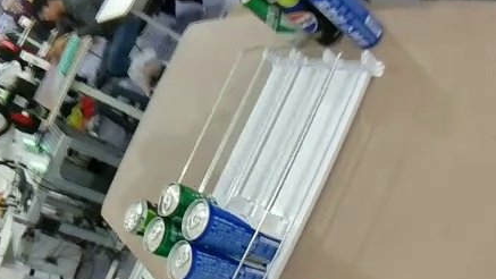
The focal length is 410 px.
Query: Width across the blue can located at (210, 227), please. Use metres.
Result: about 0.05 metres
